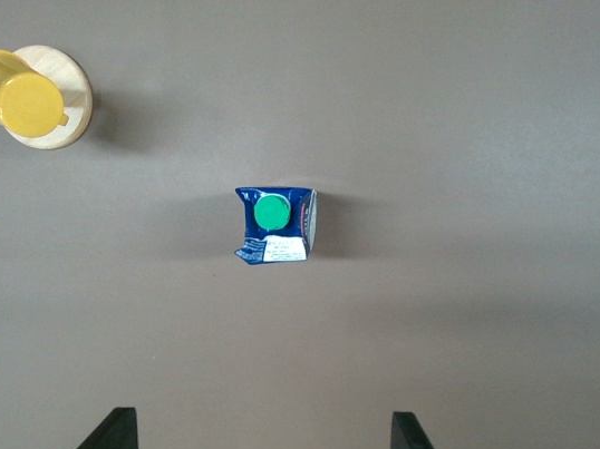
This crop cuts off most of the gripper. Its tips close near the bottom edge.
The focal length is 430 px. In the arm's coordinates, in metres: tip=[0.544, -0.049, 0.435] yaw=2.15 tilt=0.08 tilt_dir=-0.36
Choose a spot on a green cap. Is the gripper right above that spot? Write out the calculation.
Green cap: pixel (272, 208)
Spot straight below the gripper: (305, 273)
Gap right in the picture ≈ -0.021 m
Gap up in the picture ≈ 0.088 m
Picture right, in the arm's axes = (cos(yaw), sin(yaw)) = (cos(2.15), sin(2.15)) = (-0.547, 0.837)
Picture up, in the arm's axes = (-sin(yaw), cos(yaw)) = (-0.837, -0.547)
Move = gap right × picture right + gap up × picture up = -0.021 × (-0.547, 0.837) + 0.088 × (-0.837, -0.547) = (-0.062, -0.066) m
Goal = tip + move = (0.544, -0.049) + (-0.062, -0.066) = (0.482, -0.115) m
Distance to move = √((-0.062)² + (-0.066)²) = 0.091 m
Lined up (within 0.02 m)? 0.091 ≥ 0.02, so no
